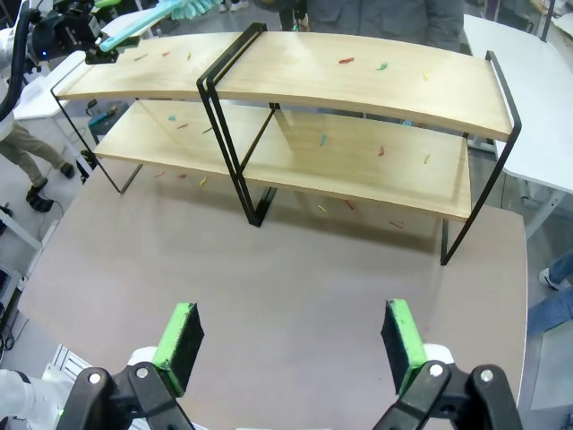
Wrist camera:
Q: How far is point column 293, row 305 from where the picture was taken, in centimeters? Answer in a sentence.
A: Point column 293, row 305 has a depth from the camera of 59.0 cm.
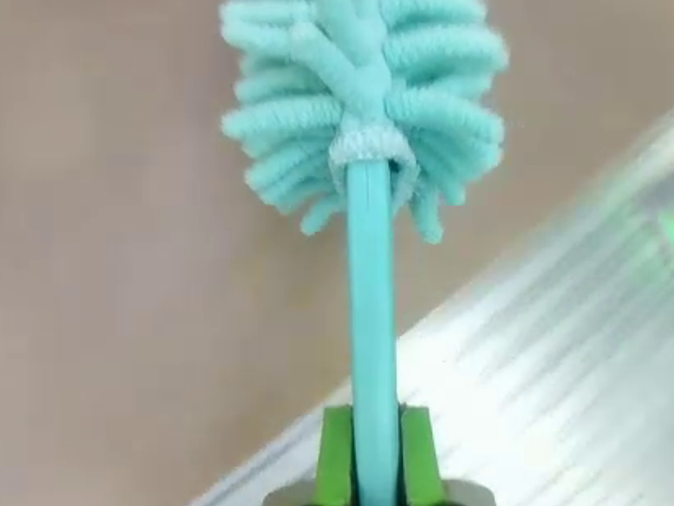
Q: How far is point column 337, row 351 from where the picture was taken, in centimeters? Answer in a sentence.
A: Point column 337, row 351 has a depth from the camera of 31.1 cm.
